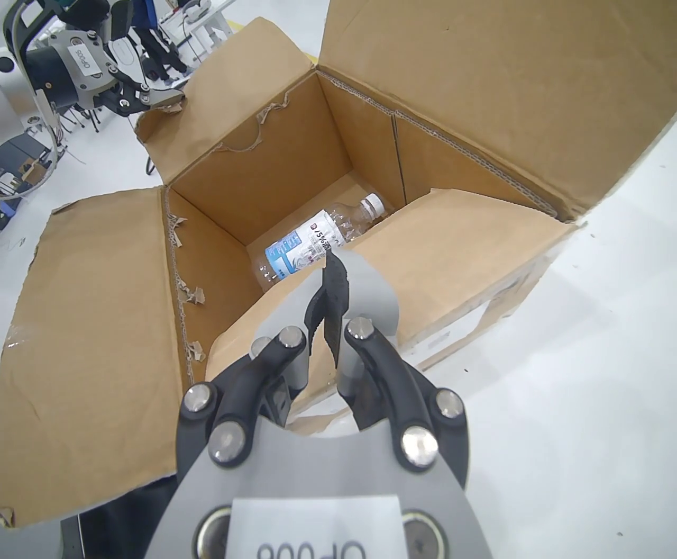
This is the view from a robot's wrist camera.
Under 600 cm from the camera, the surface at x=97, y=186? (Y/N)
Y
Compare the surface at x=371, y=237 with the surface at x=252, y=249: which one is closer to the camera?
The surface at x=371, y=237
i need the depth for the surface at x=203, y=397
6.8 cm
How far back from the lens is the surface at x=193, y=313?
21.1 cm
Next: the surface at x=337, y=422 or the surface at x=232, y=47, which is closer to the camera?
The surface at x=337, y=422
